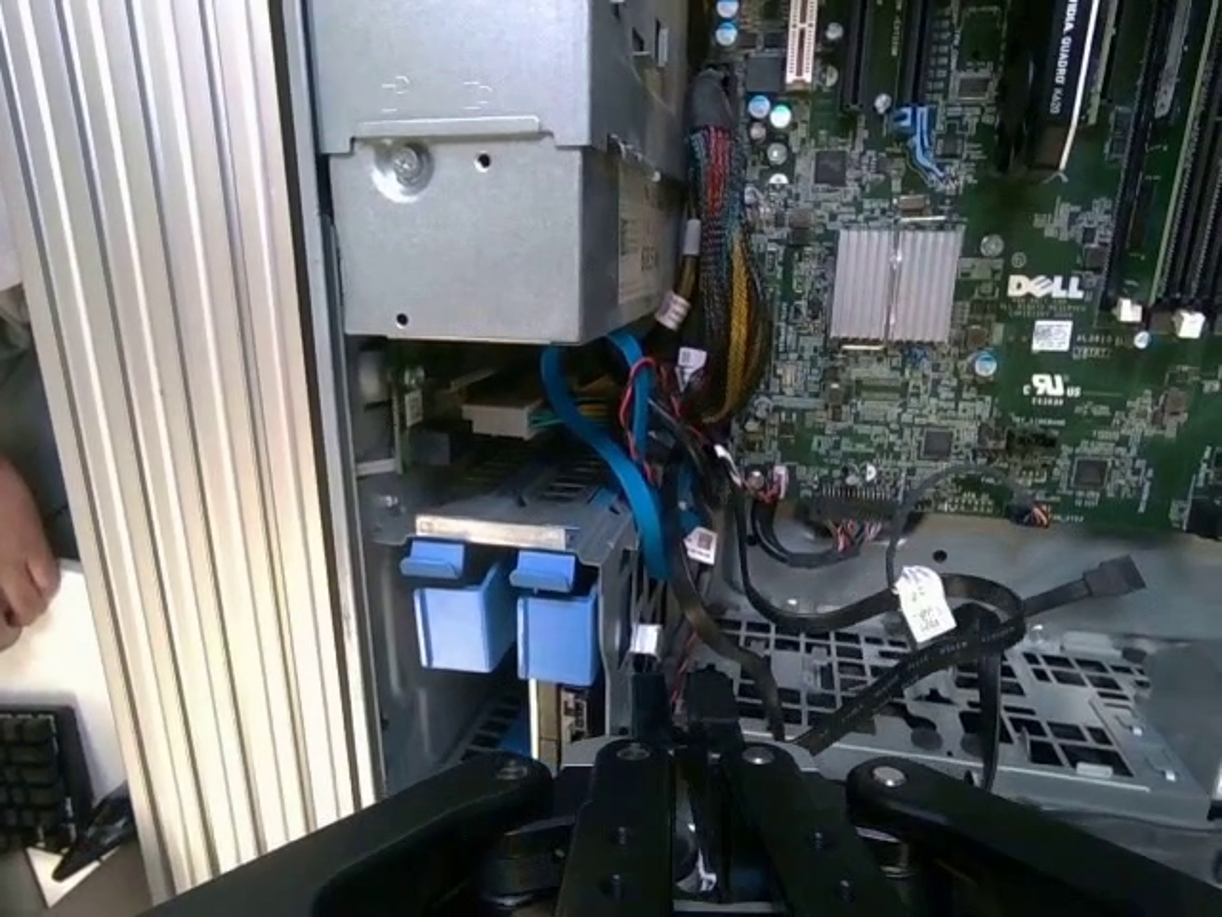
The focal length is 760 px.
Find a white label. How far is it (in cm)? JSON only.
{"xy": [919, 587], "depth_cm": 22.0}
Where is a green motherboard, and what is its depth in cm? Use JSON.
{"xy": [1041, 344], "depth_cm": 28.5}
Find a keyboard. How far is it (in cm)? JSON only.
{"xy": [44, 772], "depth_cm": 64.2}
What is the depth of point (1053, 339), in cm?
28.4
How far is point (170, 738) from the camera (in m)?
0.48
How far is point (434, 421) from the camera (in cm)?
23.0
